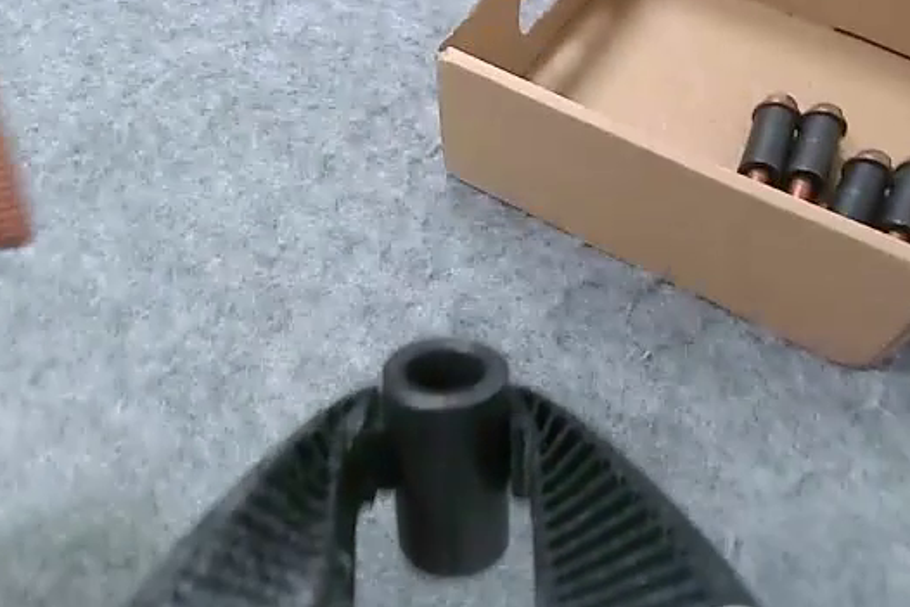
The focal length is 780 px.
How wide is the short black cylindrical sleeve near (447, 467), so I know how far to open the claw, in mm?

19 millimeters

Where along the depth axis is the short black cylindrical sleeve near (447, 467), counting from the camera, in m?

0.12 meters

